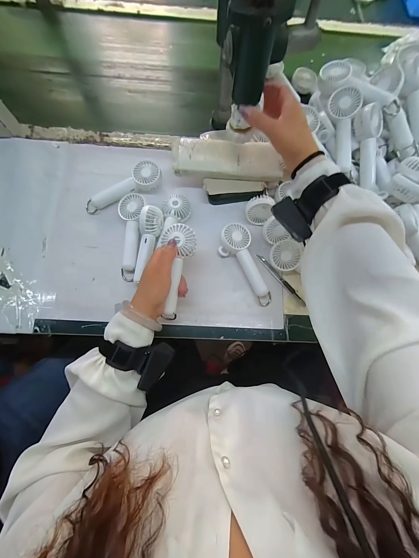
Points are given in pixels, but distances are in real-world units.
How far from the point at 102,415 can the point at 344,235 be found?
1.264 feet

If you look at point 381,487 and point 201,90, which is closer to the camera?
point 381,487

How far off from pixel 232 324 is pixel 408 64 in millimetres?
554

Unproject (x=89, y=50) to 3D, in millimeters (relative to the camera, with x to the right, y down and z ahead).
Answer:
(-356, -679, 704)

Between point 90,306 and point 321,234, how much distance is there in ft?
1.33

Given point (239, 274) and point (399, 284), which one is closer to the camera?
point (399, 284)

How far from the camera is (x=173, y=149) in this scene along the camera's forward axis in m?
0.46

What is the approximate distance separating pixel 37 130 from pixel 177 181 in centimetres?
33.3

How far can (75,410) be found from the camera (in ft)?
0.93

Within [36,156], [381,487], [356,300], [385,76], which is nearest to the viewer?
[381,487]

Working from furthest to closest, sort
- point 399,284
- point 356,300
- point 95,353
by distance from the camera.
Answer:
point 95,353 > point 356,300 > point 399,284

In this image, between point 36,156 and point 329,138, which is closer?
point 329,138

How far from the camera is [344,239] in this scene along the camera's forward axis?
0.944 feet

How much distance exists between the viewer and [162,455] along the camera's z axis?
0.20 meters

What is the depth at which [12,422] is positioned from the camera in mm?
490

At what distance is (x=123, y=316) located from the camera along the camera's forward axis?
324 mm

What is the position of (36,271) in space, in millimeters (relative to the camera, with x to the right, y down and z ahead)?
(-326, -13, 433)

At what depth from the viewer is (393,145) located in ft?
1.45

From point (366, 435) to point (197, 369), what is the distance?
1.522 ft

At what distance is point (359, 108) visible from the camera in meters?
0.42

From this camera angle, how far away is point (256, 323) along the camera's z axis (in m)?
0.42

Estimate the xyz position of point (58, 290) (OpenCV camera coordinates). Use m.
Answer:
(-0.280, 0.023, 0.424)

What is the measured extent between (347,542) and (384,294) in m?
0.23
